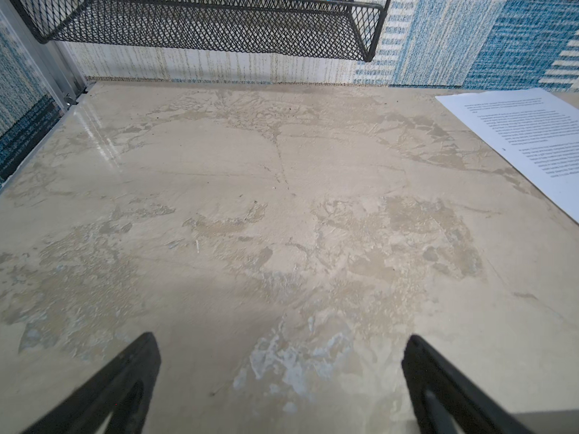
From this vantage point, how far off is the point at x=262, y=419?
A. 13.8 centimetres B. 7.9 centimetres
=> A. 13.8 centimetres
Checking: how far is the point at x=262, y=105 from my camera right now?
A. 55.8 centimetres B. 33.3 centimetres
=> B. 33.3 centimetres
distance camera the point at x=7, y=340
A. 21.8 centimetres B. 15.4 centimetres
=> B. 15.4 centimetres
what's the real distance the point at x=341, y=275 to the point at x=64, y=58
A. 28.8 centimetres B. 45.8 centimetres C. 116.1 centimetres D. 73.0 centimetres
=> B. 45.8 centimetres
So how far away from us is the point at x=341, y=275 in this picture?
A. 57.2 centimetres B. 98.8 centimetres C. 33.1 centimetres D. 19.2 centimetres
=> D. 19.2 centimetres
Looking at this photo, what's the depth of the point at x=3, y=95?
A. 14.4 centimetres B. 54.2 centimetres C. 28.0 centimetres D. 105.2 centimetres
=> C. 28.0 centimetres
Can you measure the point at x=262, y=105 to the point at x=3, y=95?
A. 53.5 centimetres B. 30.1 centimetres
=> B. 30.1 centimetres
